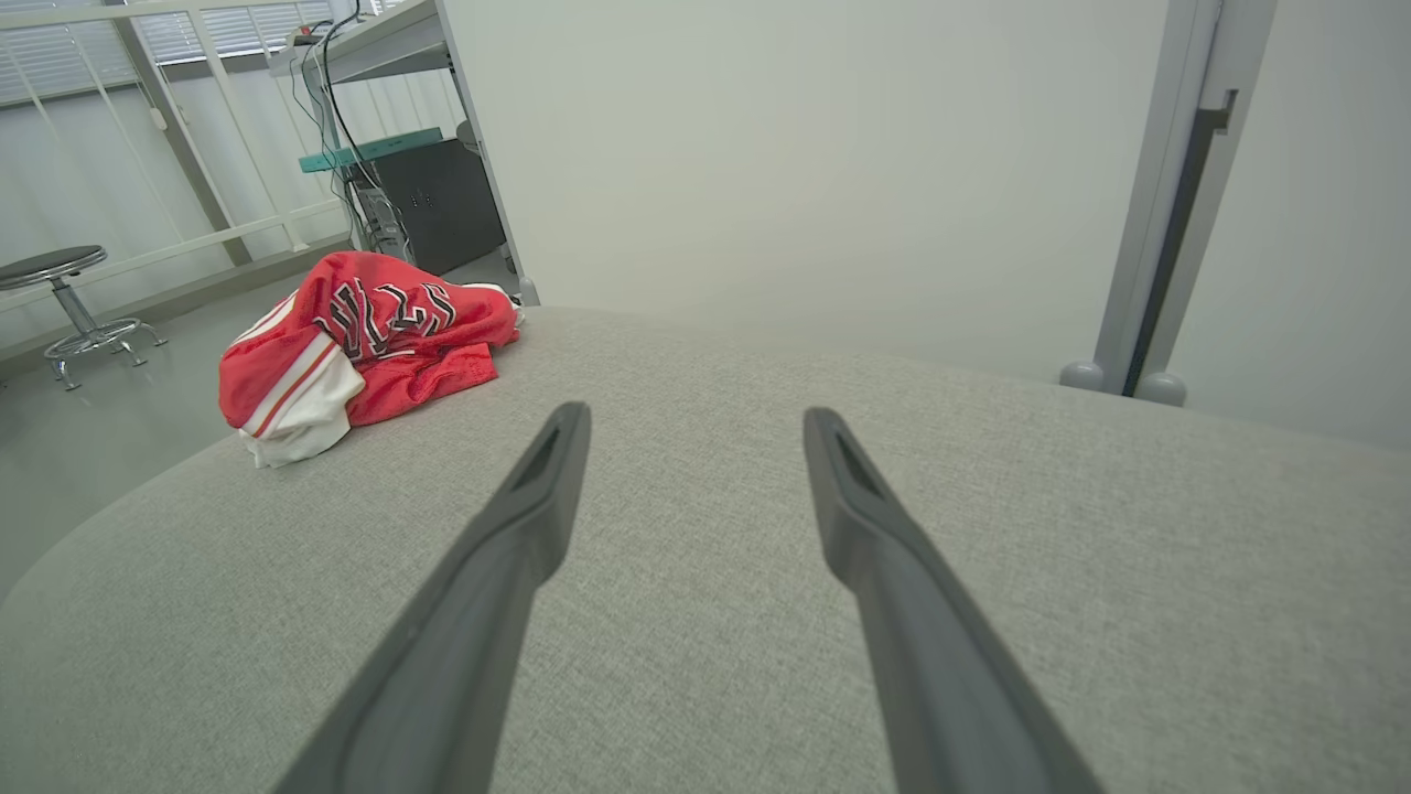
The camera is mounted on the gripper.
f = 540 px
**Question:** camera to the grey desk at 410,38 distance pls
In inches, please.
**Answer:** About 44.0 in.

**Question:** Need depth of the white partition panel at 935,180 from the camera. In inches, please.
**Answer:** About 22.1 in.

